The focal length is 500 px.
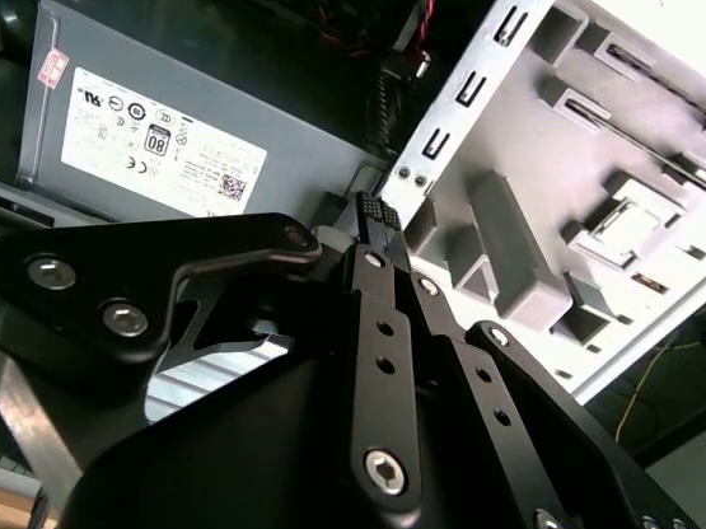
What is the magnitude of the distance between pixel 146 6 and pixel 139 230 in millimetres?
166

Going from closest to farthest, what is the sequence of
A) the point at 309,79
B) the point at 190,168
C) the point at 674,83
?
the point at 190,168
the point at 309,79
the point at 674,83

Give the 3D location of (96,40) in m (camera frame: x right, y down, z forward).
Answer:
(-0.093, -0.081, 0.177)

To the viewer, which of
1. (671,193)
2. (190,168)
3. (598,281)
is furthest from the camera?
(598,281)

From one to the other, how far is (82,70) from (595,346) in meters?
0.46

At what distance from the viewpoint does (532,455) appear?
0.261ft

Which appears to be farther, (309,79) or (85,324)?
(309,79)

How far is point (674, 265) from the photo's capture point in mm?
417

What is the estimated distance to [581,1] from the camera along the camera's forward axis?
0.30 metres

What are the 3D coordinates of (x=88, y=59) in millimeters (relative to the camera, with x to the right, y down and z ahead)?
(-98, -76, 181)

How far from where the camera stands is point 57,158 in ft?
0.67

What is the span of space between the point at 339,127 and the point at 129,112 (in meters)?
0.08

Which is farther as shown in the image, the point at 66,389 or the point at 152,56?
the point at 152,56

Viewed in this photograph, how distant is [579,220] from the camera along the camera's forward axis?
388mm

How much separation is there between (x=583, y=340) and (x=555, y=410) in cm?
34.1

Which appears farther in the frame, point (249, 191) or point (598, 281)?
point (598, 281)

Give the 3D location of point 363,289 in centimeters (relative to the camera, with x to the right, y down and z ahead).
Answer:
(0.2, 0.5, 11.0)

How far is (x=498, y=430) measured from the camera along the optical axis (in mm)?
81

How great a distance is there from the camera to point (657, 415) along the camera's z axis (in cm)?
172.8

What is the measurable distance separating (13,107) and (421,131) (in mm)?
251

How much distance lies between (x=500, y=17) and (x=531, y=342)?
365mm

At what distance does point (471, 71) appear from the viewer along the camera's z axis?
0.17 metres

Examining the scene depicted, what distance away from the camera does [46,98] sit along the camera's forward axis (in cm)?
19.0
